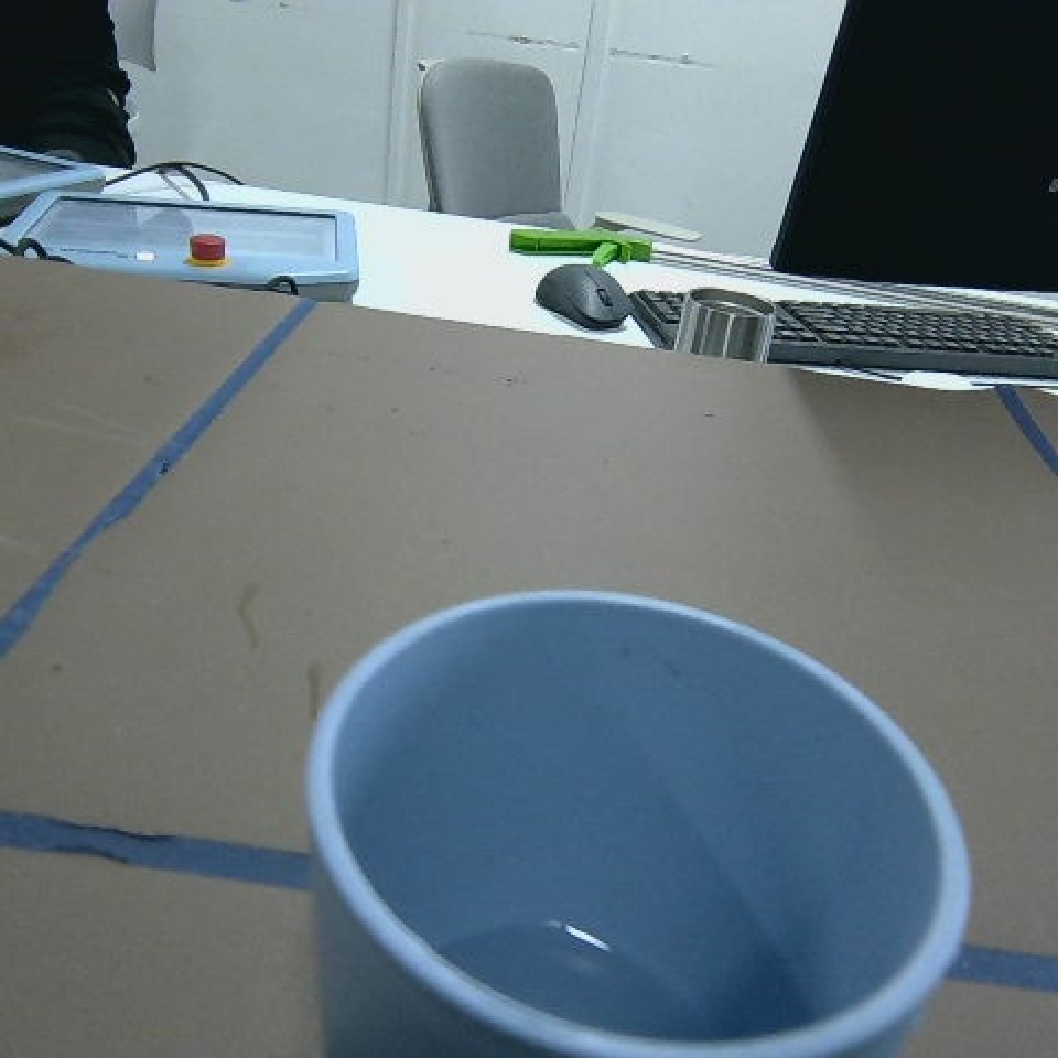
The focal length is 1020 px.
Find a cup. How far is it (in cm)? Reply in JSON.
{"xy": [620, 832], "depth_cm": 16.7}
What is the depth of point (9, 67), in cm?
146.9
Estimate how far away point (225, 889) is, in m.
0.229
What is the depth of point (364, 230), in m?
1.120
